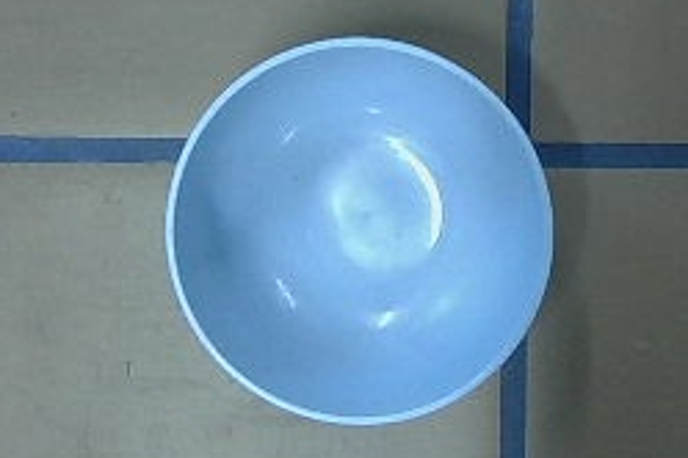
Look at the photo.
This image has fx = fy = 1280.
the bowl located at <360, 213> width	0.14m
